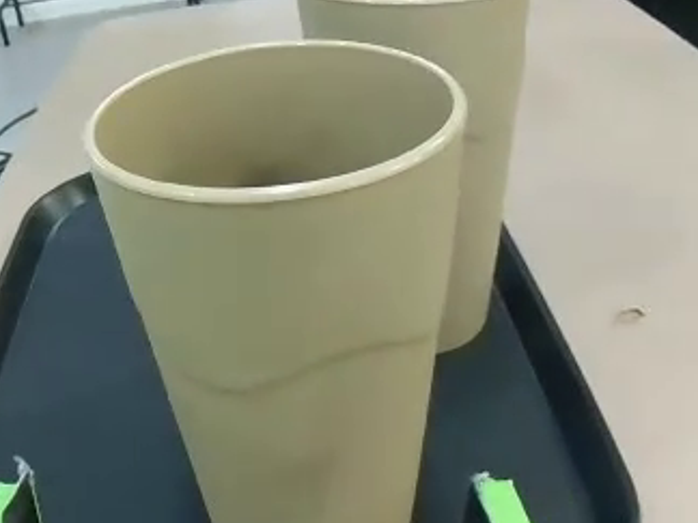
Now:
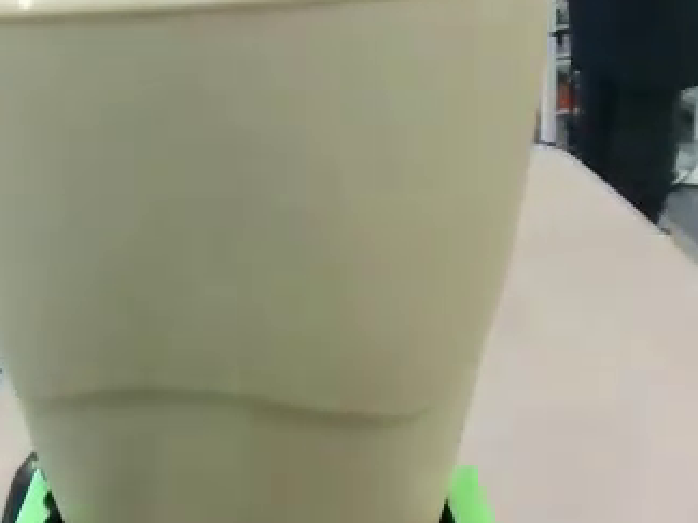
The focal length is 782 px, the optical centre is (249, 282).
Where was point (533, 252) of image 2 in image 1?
[574, 56]
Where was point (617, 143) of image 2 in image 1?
hidden
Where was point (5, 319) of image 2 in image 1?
moved
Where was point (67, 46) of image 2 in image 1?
moved
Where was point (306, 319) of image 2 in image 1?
out of view
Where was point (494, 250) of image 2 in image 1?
moved
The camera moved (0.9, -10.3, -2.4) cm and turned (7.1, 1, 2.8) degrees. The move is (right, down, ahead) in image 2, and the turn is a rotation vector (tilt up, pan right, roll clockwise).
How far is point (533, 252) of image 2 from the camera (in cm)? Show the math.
Match in image 1: (574, 56)
Lens distortion: too large to triangulate
Depth ≈ 65.8 cm
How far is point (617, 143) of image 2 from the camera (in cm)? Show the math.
Match in image 1: hidden, so can't triangulate
Depth ≈ 205.2 cm
